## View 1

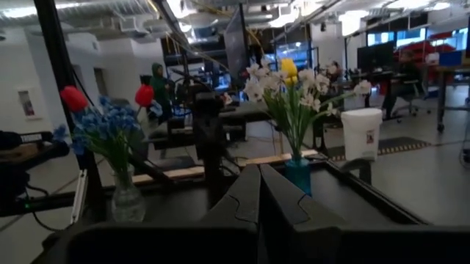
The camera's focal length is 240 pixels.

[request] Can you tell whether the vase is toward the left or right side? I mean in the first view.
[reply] left
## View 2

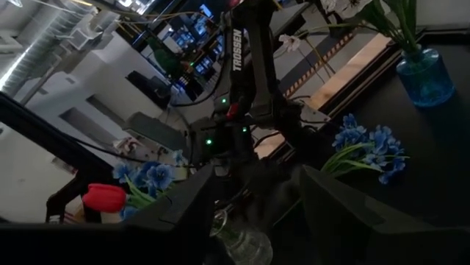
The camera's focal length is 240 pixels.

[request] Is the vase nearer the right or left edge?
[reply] right
